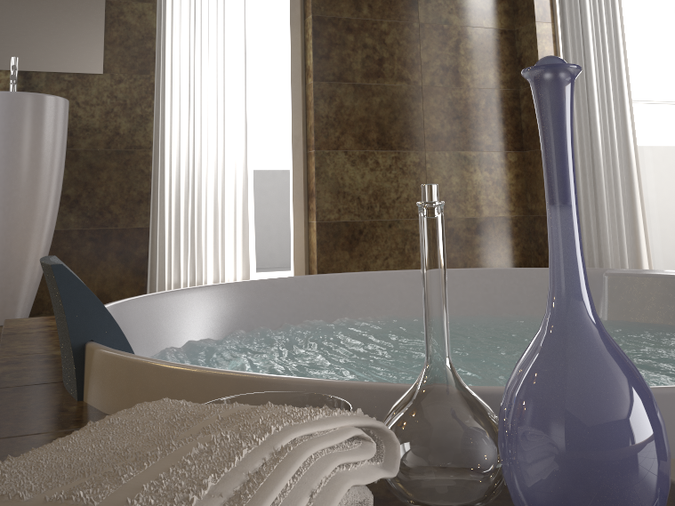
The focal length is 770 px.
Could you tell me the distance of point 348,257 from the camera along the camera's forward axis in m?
4.00

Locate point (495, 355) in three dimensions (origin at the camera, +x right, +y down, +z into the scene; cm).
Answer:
(34, 21, 178)

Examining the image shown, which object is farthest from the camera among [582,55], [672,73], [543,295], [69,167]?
[672,73]

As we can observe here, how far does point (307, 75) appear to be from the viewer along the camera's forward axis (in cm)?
397

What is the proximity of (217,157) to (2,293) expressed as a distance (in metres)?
1.11

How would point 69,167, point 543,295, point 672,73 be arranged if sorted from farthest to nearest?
point 672,73
point 69,167
point 543,295

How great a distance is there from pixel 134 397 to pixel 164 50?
8.99ft

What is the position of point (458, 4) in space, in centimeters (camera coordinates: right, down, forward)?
(69, -139, 420)

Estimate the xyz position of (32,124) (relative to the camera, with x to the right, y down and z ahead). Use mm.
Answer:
(-1211, -496, 3013)

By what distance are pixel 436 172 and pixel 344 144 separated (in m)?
0.55

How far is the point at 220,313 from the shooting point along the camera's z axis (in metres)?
2.21

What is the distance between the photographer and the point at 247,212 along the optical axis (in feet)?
12.3

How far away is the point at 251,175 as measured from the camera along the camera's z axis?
3784 millimetres

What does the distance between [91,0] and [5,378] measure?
2.49 m

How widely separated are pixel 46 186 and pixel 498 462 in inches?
107

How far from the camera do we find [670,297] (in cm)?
222

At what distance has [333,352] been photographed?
6.23 ft

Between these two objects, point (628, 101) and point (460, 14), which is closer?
point (628, 101)

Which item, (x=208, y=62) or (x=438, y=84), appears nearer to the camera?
(x=208, y=62)

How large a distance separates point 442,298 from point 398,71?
3.44 m

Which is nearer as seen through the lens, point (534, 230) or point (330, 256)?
point (330, 256)

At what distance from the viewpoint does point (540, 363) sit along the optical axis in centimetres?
67

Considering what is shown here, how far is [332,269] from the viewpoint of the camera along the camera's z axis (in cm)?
397
